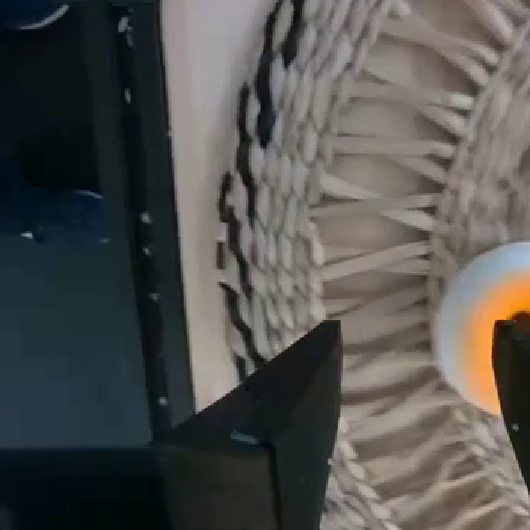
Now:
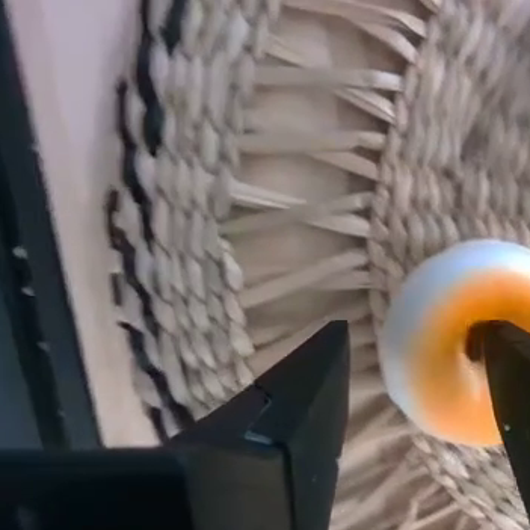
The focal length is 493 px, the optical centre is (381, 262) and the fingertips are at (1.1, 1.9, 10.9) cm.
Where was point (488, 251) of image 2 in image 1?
out of view
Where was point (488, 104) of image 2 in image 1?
out of view
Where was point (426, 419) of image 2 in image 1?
[469, 391]
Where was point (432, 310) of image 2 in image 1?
[480, 299]
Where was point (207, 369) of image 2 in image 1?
[286, 329]
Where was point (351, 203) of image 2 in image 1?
[420, 201]
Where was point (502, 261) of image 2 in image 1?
out of view
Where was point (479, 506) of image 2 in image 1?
[503, 476]
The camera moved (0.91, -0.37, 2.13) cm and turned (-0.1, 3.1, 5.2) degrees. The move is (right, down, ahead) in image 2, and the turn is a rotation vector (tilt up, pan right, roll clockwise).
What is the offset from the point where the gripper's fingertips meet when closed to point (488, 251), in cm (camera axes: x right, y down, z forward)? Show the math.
Same point in image 1: out of view, so can't triangulate
Depth by eye ~ 11.1 cm
Right of the camera = (x - centre x) * depth / focal length = (488 - 381) * 11.1 / 493 = 2.4 cm
Down from the camera = (y - centre y) * depth / focal length = (251 - 262) * 11.1 / 493 = -0.2 cm
From the fingertips = (right, down, depth) - fingertips = (2.4, -0.2, 11.1) - (1.1, 1.9, 10.9) = (1.3, -2.1, 0.2) cm
Between the fingers? no
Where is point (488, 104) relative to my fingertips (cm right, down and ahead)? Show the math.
Same point in image 1: out of view, so can't triangulate
Depth by eye ~ 11.9 cm
Right of the camera = (x - centre x) * depth / focal length = (488 - 381) * 11.9 / 493 = 2.6 cm
Down from the camera = (y - centre y) * depth / focal length = (104 - 262) * 11.9 / 493 = -3.8 cm
From the fingertips = (right, down, depth) - fingertips = (2.6, -3.8, 11.9) - (1.1, 1.9, 10.9) = (1.5, -5.7, 1.0) cm
Between the fingers? no
